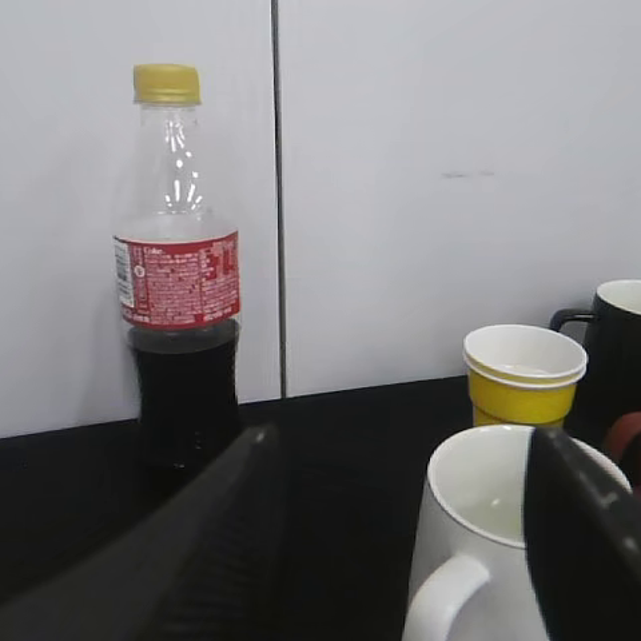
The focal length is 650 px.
fingers to the cola bottle how far Answer: about 23.9 cm
For the fingertips to meet the white cup at (472, 593), what sideways, vertical and forward/back shift is required? Answer: right: 2.6 cm, down: 9.8 cm, forward: 7.5 cm
